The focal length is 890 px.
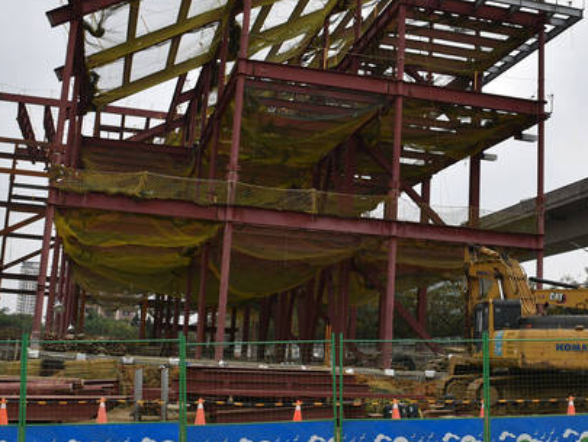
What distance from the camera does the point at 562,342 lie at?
19.5 metres

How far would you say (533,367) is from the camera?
792 inches

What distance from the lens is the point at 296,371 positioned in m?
23.2

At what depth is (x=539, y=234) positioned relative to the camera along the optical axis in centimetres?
3266

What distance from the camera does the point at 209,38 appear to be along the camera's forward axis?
34.8m

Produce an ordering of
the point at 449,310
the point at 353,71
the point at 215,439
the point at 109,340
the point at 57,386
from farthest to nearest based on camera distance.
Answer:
the point at 449,310
the point at 353,71
the point at 57,386
the point at 109,340
the point at 215,439

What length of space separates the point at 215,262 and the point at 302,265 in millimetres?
3372

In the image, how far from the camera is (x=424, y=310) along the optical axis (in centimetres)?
3784

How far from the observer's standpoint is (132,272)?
129 ft

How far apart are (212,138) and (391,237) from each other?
914 centimetres

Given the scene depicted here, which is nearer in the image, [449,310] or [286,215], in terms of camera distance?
[286,215]

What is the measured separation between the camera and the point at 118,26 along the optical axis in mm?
30864

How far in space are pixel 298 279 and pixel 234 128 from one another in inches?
312

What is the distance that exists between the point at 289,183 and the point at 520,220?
11.4 meters

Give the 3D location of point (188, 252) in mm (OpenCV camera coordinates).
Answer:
(-4089, 1193, 35606)

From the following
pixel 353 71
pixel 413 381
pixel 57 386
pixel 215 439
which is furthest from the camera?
pixel 353 71

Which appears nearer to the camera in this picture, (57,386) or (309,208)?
(57,386)

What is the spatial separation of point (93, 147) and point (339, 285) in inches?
512

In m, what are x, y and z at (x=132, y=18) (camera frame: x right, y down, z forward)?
(-5.44, -6.89, 30.68)

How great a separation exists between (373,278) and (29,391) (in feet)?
55.9

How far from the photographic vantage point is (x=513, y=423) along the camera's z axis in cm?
1255

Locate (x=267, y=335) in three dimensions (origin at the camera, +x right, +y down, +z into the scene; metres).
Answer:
(-1.39, 6.30, 50.41)
